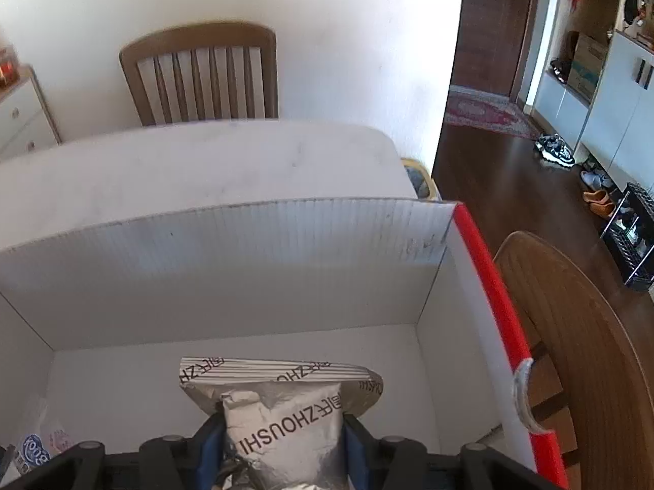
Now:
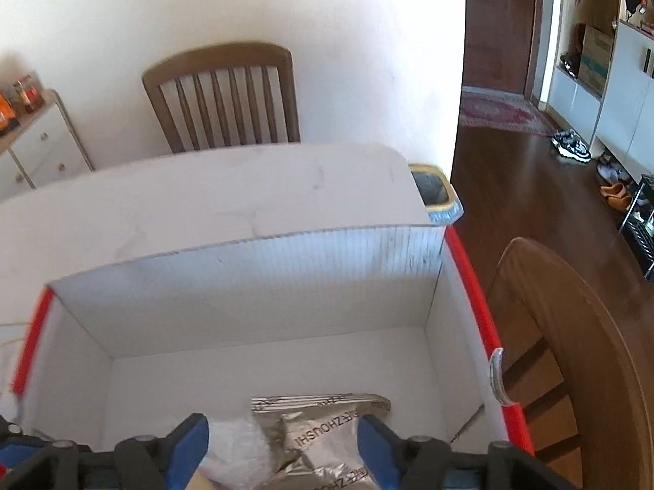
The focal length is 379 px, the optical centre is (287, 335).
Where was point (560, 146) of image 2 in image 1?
[544, 150]
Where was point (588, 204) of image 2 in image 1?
[570, 209]
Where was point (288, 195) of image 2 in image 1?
[263, 172]
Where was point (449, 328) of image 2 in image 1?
[452, 328]
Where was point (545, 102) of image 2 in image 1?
[530, 106]
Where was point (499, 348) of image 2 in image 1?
[528, 358]
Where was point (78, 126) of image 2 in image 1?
[51, 104]
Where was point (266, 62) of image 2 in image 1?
[250, 43]
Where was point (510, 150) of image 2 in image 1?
[492, 151]
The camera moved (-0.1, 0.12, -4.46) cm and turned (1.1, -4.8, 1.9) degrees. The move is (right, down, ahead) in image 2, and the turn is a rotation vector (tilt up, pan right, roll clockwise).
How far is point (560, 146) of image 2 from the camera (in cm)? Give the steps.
Same point in image 1: (544, 150)
Lens distortion: too large to triangulate
Depth ≈ 151.2 cm
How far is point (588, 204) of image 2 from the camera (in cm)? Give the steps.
Same point in image 1: (570, 209)
Lens distortion: too large to triangulate
Depth ≈ 131.8 cm
